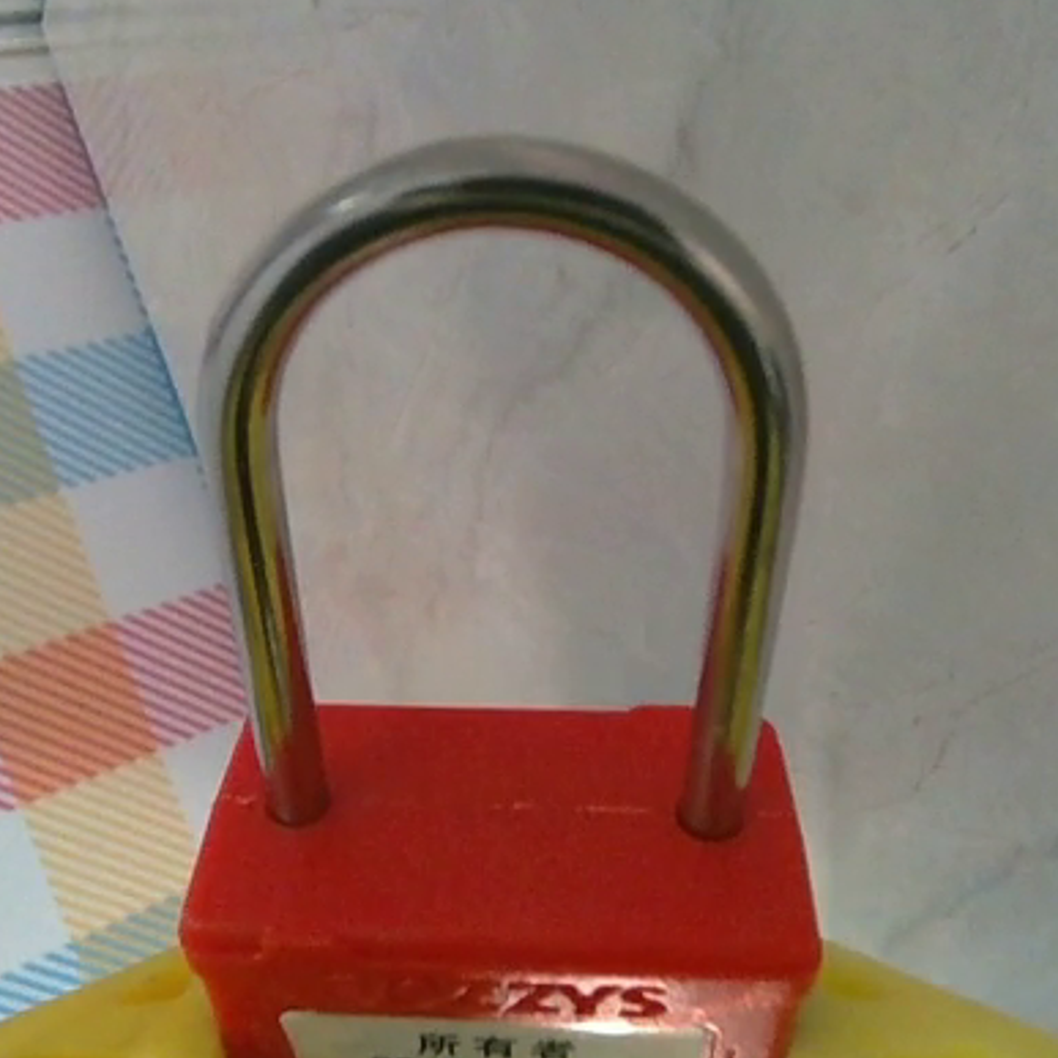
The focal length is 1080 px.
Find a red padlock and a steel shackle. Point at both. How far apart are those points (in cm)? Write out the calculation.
Red padlock: at (504, 960), depth: about 6.7 cm
Steel shackle: at (498, 181), depth: about 5.5 cm
Gap across the image: about 4.4 cm
Depth gap = 6.7 - 5.5 = 1.2 cm
Straight-line distance = sqrt(gap across the image^2 + depth gap^2) = sqrt(4.4^2 + 1.2^2) = 4.6 cm
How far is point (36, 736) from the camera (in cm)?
64.7
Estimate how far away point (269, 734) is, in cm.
7.5
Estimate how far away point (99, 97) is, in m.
0.60
